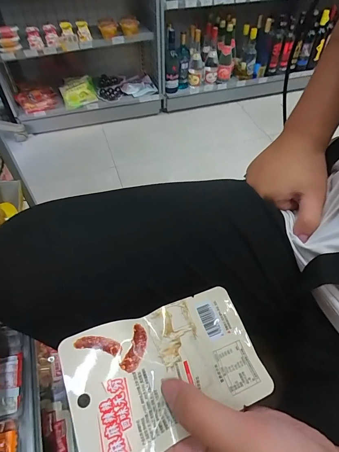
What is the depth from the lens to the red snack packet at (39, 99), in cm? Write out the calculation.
Edge pixels: (16, 102), (57, 95)
Actual span across the line of sight ~ 21.2 cm
Span in the image = sqrt((57 - 16)**2 + (102 - 95)**2) = 42 px
Focal length ~ 290 px
Distance from the camera = focal length * actual span / span in the image = 290 * 21.2 / 42 = 146.4 cm
